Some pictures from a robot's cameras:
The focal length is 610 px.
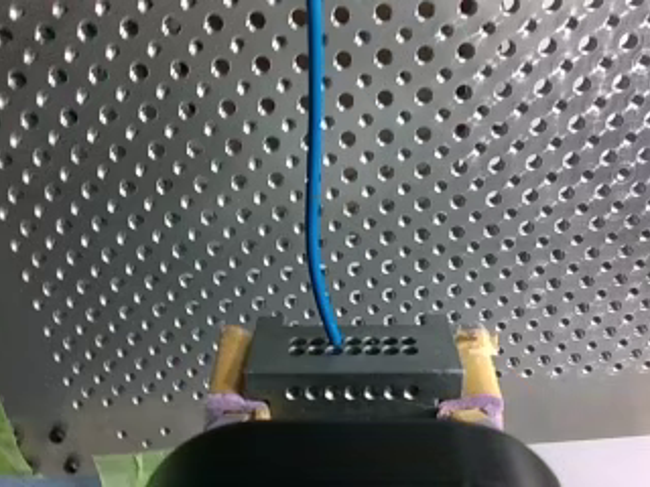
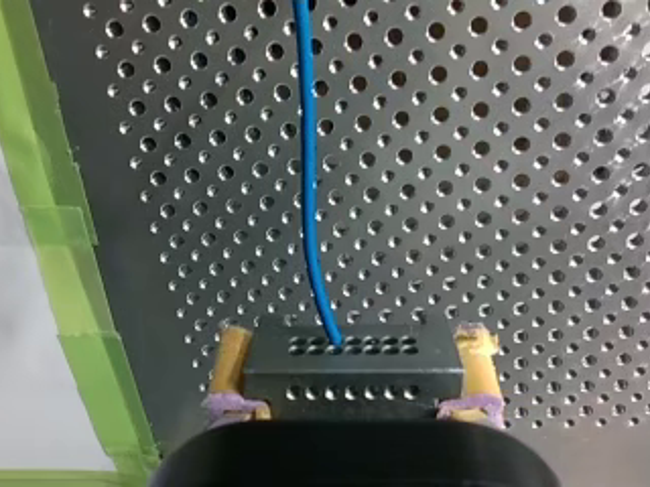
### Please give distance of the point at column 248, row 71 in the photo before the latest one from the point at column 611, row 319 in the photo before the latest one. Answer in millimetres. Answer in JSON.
{"answer_mm": 268}

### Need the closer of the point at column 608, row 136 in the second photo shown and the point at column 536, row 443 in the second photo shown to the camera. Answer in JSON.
{"answer": "point at column 608, row 136 in the second photo shown"}

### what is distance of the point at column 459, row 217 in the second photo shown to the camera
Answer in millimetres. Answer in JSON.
{"answer_mm": 339}

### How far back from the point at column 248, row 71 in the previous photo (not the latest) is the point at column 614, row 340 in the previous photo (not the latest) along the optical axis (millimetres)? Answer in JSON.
{"answer_mm": 83}

